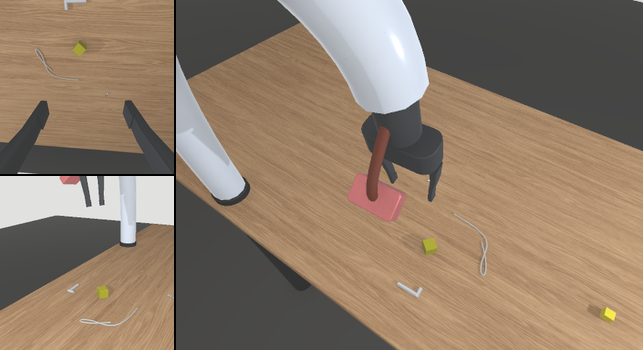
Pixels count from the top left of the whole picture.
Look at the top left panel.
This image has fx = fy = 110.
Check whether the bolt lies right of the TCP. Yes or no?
yes

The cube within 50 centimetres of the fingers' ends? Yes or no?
yes

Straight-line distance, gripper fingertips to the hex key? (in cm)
around 27.9 centimetres

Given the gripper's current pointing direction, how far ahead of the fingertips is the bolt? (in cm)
around 29.6 centimetres

